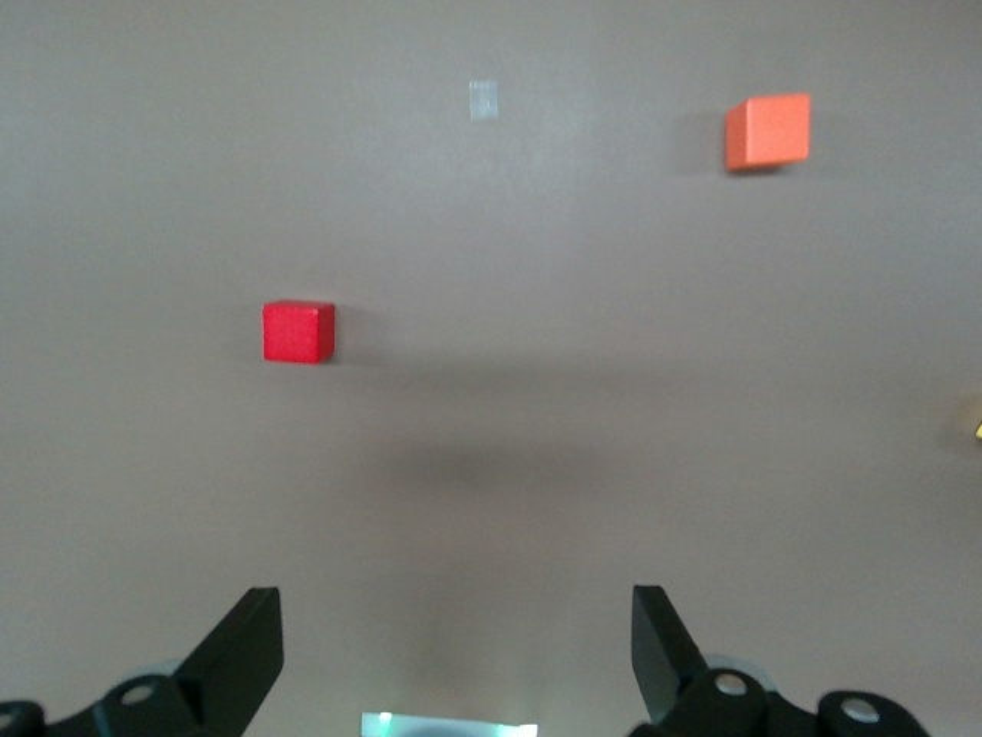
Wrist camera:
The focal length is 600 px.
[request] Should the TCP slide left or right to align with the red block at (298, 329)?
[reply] Left, I think.
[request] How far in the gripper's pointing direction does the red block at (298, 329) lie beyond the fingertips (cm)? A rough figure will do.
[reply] I'd say 35 centimetres.
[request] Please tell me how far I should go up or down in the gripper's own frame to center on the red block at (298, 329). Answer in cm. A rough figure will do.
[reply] Shift 7 centimetres up.
